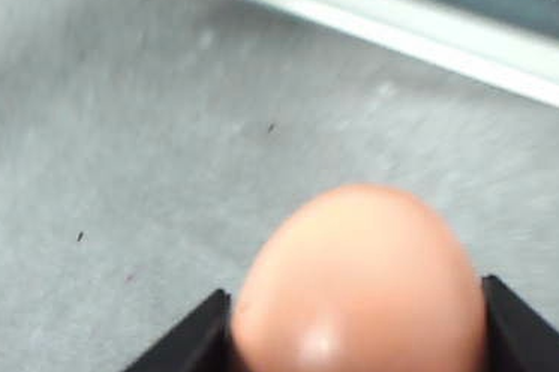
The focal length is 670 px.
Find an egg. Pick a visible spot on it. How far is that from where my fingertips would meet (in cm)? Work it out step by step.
Where the fingertips would meet: pixel (357, 305), depth ≈ 12.3 cm
Egg: pixel (358, 321), depth ≈ 9.5 cm
Forward = object depth − fingertip depth = 9.5 − 12.3 = -2.8 cm
Right of the fingertips ≈ 0.0 cm
Down from the fingertips ≈ -0.5 cm
Distance = √(forward² + right² + down²) = √((-2.8)² + 0.0² + (-0.5)²) = 2.8 cm
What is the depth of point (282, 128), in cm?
38.2
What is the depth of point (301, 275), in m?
0.100
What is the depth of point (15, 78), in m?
0.443
